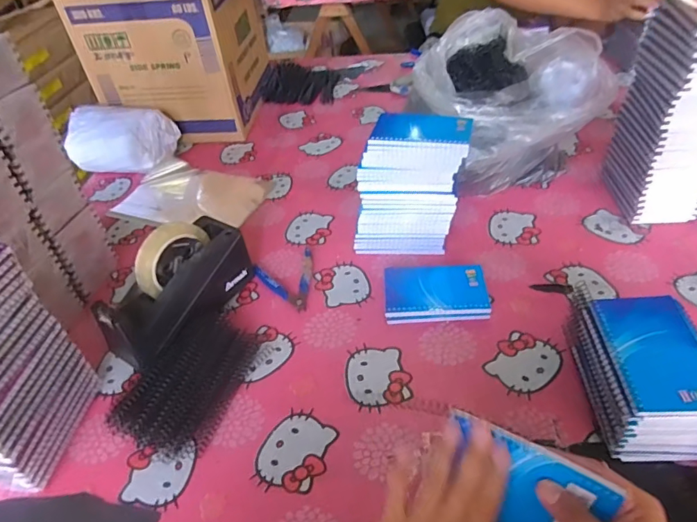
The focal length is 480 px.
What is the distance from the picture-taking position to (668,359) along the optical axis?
0.441 metres

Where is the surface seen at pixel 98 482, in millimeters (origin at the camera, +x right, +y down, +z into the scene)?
(-260, 231, 502)

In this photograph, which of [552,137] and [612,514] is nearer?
[612,514]

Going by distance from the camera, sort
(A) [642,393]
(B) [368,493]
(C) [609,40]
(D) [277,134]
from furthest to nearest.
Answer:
(C) [609,40] → (D) [277,134] → (B) [368,493] → (A) [642,393]

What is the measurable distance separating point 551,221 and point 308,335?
1.370ft

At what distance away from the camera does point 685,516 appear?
434 millimetres

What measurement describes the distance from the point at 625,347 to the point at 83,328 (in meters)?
0.679

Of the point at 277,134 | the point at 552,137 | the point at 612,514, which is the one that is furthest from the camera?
the point at 277,134

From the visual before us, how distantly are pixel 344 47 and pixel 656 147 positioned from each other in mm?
2085

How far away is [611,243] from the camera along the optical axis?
27.42 inches

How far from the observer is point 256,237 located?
77.8 cm

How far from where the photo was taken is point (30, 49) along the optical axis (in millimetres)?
2244

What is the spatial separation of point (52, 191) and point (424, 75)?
1.838 ft

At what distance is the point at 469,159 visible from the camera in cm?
70.7

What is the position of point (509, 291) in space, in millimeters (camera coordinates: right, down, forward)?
(215, 41, 643)

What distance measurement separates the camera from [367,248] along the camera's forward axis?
72.0cm

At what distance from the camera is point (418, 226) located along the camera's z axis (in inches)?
27.42

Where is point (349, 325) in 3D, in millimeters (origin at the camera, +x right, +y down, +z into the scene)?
(1, 84, 628)

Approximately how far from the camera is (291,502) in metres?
0.471

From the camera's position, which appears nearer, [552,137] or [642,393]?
[642,393]

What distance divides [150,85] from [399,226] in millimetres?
617

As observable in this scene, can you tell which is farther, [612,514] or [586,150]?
[586,150]

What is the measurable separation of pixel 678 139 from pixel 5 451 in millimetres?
837
